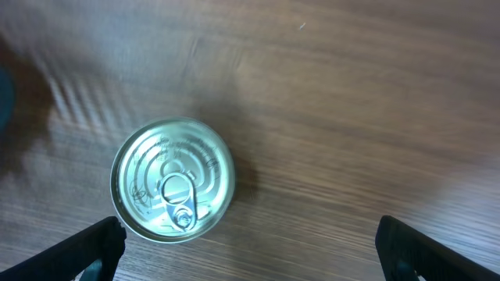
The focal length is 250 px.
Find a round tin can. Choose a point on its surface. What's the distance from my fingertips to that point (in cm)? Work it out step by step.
Where the fingertips would meet: pixel (247, 230), depth ~ 9.5 cm
Round tin can: pixel (174, 179), depth ~ 15.6 cm
Ahead = object depth - fingertip depth = 15.6 - 9.5 = 6.1 cm
Right of the fingertips ~ -4.6 cm
Down from the fingertips ~ -1.0 cm
Straight-line distance = sqrt(ahead**2 + right**2 + down**2) = sqrt(6.1**2 + (-4.6)**2 + (-1.0)**2) = 7.7 cm
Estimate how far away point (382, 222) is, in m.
0.092
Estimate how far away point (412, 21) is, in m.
0.203
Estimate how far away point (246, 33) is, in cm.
20.3
